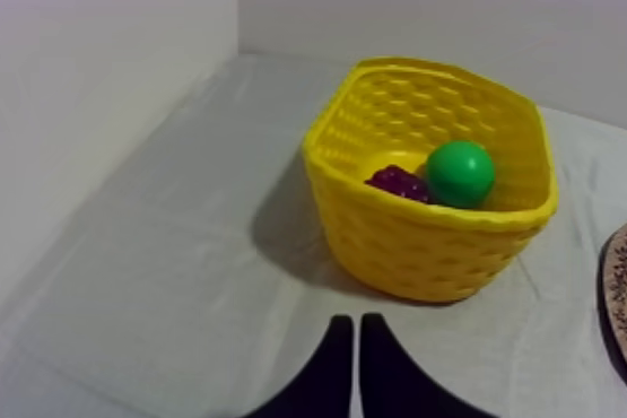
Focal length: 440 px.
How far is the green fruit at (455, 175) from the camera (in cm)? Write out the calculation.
True size ≈ 6.9 cm
Opposite edges: (426, 175), (494, 175)
Apparent size = 494 − 426 = 68 px
Depth = focal length × true size / apparent size = 440 × 6.9 / 68 = 44.6 cm
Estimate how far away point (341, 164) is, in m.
0.421
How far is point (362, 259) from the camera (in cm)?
33.3
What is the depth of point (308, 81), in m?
0.634
